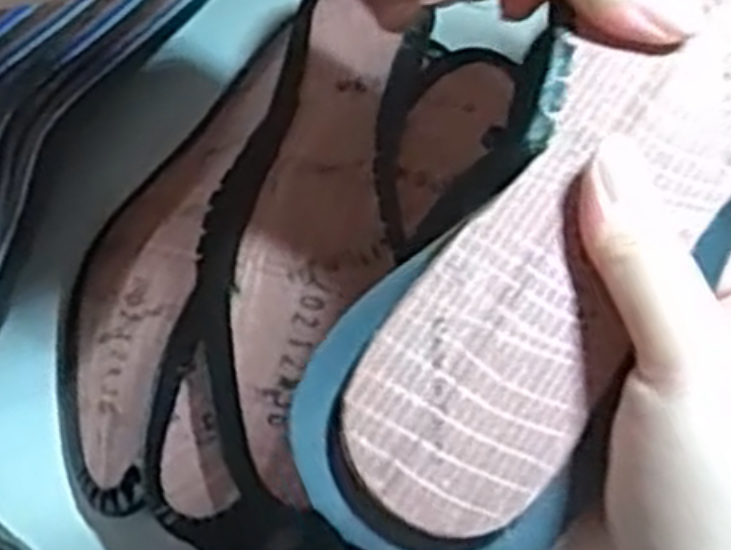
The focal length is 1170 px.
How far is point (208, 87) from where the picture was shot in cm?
52.2

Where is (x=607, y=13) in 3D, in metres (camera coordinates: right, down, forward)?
(0.062, -0.067, 0.295)

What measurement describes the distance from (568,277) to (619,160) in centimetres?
3.1

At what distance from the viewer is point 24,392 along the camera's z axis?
47.0 centimetres

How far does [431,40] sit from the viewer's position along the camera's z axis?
49.9 centimetres

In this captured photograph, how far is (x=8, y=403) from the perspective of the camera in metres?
0.469

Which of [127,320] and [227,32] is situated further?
[227,32]

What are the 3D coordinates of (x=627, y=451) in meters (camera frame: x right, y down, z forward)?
(0.058, 0.039, 0.257)

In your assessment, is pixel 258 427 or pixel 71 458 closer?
pixel 258 427

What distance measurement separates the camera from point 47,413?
1.536ft

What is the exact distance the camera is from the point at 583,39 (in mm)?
303

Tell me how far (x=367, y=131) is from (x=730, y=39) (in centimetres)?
17.4

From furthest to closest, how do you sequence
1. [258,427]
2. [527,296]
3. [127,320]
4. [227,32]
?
[227,32] > [127,320] > [258,427] > [527,296]

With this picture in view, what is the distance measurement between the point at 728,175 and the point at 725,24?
4.1 cm

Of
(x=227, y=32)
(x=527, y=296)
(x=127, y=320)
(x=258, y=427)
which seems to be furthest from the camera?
(x=227, y=32)

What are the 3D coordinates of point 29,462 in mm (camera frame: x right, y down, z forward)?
(-133, 74, 465)

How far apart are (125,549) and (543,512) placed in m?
0.220

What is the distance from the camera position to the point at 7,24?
48.3 centimetres

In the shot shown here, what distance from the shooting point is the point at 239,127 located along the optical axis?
0.479 m

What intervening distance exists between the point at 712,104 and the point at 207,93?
279 millimetres

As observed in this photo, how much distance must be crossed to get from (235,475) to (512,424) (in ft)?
0.548

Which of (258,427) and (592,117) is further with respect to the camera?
(258,427)

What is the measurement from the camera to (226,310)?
410 millimetres
